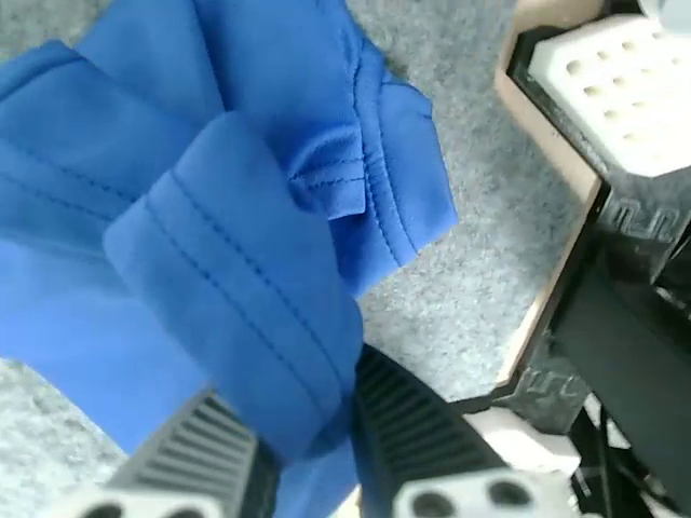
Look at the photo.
(1) Camera-to-pixel (178, 437) range in centimeters? No need to be exact. Digits only.
Solution: 9
(2) Depth reading at pixel (469, 23) in centimeters? No need to be exact. Digits only.
Solution: 16
(3) Is pixel (265, 45) farther from the camera than pixel (444, 133), or is it the other way around?
Solution: pixel (444, 133)
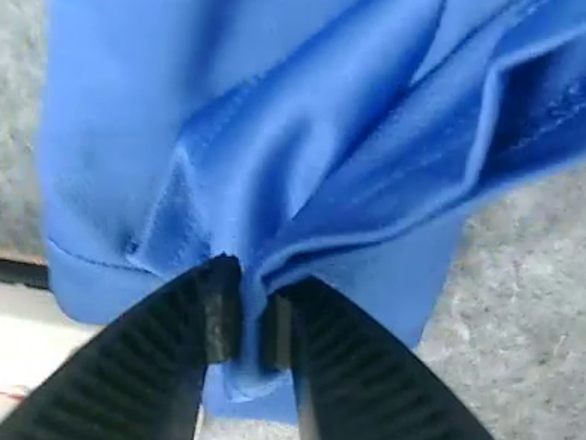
(4) Camera-to-blue shirt @ (301, 38) range in centimeters? No need to be exact. Digits only.
Solution: 15
(5) Depth reading at pixel (73, 139) in centimeters? No need to be exact. Digits only.
Solution: 16
(6) Is pixel (154, 234) farther from the camera than pixel (57, 357), or is it the other way around?
Solution: pixel (57, 357)
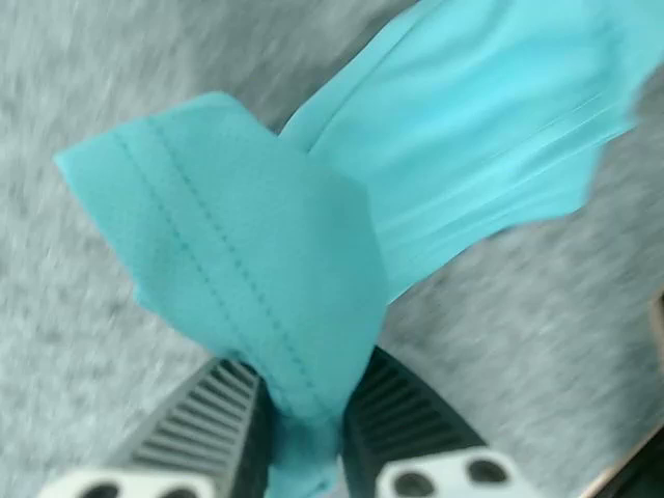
(7) Camera-to-pixel (555, 327) range in centimeters? No need to be exact. Digits only.
Solution: 24
(8) Depth reading at pixel (83, 307) in centimeters? No need to be exact. Digits only.
Solution: 25
(9) Is pixel (70, 324) farther from the camera than pixel (359, 137), or is it the other way around?
Solution: pixel (70, 324)
